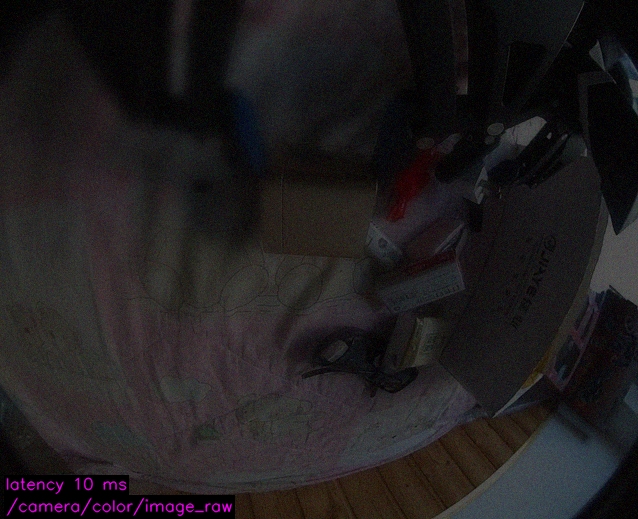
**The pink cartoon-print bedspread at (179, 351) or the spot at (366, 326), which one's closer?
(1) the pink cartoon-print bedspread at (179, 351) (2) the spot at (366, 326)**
(1)

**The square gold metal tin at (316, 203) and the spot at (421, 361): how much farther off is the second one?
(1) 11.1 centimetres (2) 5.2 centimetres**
(1)

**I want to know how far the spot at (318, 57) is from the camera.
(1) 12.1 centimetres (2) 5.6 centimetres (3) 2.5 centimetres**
(1)

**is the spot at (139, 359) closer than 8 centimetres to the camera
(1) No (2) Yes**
(1)

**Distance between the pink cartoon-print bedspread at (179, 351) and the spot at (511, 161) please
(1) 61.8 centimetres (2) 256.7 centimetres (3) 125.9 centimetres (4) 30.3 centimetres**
(4)

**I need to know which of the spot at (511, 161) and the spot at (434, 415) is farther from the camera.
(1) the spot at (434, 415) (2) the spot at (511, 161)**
(1)

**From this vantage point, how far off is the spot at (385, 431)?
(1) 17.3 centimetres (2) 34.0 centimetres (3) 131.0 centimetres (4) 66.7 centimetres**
(2)

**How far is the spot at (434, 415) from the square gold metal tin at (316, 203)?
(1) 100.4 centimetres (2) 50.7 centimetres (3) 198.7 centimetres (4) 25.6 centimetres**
(2)

